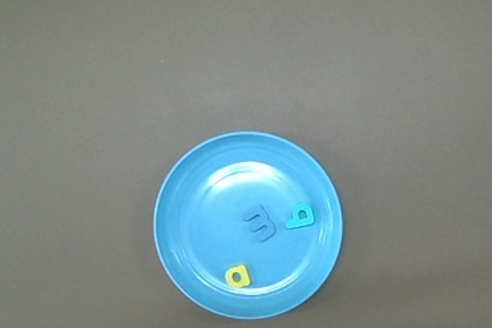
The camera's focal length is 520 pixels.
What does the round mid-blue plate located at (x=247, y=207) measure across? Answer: Best guess: 0.197m.
